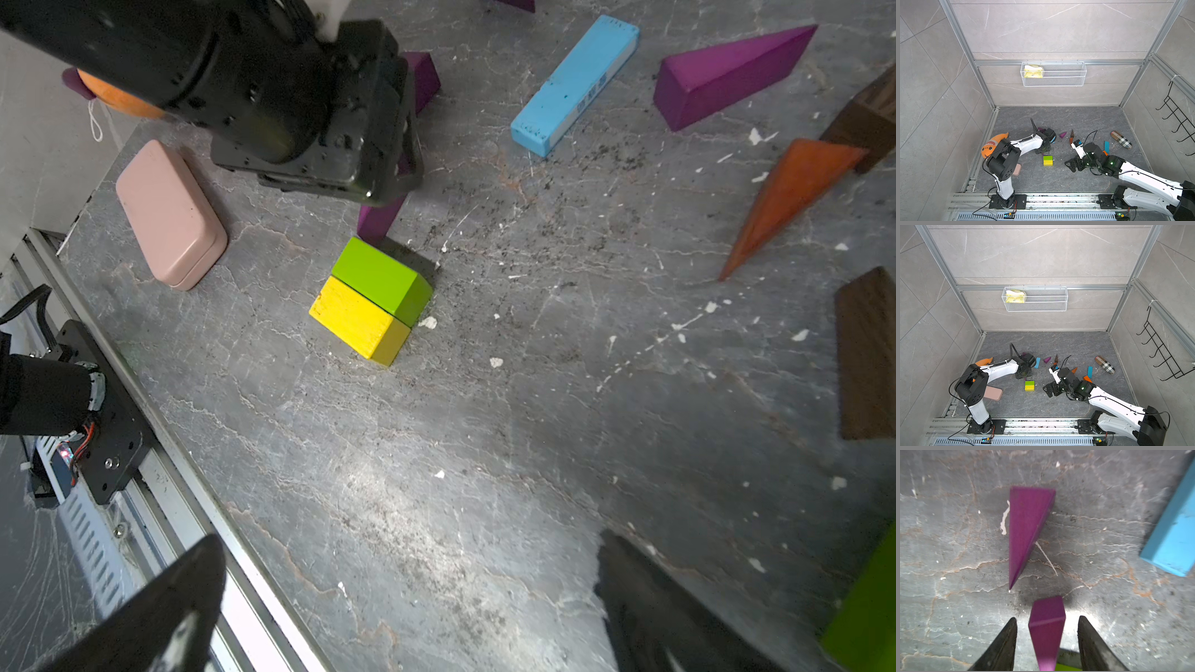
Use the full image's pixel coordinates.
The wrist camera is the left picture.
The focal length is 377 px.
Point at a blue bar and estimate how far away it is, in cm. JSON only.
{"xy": [576, 86], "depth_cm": 23.9}
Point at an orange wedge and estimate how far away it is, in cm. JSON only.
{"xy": [790, 197], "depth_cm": 17.0}
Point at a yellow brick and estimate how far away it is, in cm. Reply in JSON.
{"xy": [358, 319], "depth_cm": 24.1}
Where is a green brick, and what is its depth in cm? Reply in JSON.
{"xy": [378, 279], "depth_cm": 24.2}
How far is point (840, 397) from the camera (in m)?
0.17
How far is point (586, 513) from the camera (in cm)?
19.5
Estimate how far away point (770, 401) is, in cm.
17.9
